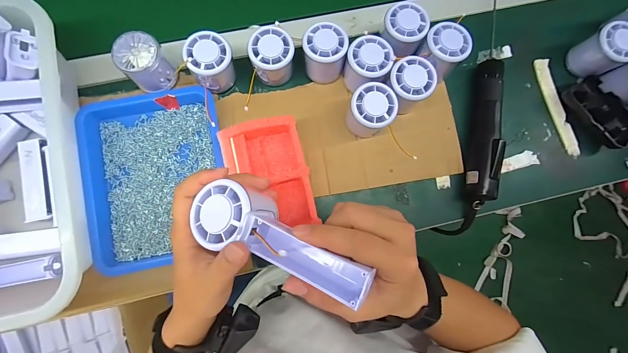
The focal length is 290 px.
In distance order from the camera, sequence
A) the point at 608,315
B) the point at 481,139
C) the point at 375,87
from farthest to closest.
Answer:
1. the point at 608,315
2. the point at 481,139
3. the point at 375,87

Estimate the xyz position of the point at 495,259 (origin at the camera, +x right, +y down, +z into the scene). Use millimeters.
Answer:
(721, 331, 1134)

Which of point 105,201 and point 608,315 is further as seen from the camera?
point 608,315

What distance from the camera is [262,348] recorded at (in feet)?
1.163

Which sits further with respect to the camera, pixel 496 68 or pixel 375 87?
pixel 496 68

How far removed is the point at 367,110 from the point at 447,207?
190mm

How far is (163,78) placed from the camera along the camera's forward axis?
1.236ft

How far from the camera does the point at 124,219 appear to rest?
372 mm

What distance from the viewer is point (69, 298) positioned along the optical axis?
0.954 ft

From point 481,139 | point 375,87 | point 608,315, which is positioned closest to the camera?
point 375,87

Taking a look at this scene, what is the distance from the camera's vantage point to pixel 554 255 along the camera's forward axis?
1.240 m

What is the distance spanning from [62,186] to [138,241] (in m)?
0.106

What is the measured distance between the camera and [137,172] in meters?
0.380

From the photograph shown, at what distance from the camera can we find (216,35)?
0.356 m

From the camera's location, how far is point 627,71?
14.73 inches

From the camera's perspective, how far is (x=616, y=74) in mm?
387

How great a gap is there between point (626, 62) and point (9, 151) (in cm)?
80.6

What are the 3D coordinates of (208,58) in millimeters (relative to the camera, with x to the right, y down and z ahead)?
(-129, -144, 349)

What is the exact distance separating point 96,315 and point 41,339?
0.415 feet

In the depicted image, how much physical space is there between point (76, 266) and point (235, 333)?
17.7 cm

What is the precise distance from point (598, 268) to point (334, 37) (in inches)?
58.92

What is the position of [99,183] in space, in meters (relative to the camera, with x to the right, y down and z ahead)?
(-0.278, 0.010, 0.370)

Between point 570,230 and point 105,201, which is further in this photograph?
point 570,230
